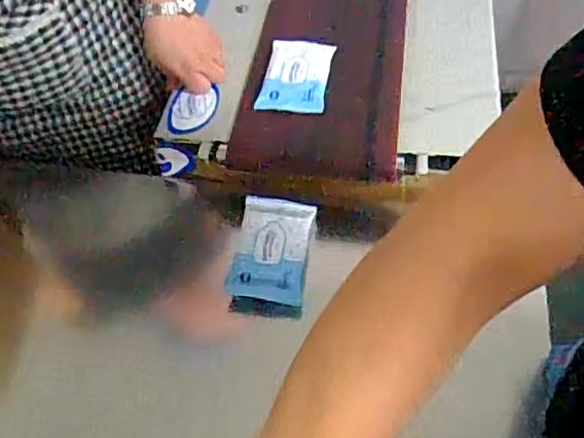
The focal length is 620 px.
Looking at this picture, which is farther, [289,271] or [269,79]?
[269,79]

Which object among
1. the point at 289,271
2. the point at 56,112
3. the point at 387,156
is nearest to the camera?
the point at 289,271

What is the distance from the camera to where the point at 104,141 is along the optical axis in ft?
3.22

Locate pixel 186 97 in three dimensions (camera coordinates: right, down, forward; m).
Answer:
(-0.152, -0.177, 0.870)

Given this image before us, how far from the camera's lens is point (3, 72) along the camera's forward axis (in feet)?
2.65

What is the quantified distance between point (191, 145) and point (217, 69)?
12.6 centimetres

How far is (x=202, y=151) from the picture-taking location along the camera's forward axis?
2.711 feet

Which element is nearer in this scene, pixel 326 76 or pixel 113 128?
pixel 326 76

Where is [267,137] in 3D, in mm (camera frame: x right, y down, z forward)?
(-33, -111, 825)

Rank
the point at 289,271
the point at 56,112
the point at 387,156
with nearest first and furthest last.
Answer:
the point at 289,271, the point at 387,156, the point at 56,112

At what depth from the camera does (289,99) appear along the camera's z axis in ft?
2.68

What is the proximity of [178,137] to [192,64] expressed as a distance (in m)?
0.12

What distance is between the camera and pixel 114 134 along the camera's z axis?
97.4cm

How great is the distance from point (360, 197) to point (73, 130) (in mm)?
471

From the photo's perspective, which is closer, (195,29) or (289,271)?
(289,271)

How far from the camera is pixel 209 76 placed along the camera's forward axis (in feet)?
2.84

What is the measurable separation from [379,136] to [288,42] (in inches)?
8.28

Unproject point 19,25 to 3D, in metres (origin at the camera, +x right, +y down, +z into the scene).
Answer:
(-0.358, -0.254, 0.759)

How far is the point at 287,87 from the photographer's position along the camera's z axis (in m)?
0.83

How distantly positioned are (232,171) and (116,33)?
10.69 inches

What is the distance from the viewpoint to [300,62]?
86.7 cm

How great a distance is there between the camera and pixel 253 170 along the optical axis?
84.9 cm

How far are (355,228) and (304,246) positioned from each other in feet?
0.39
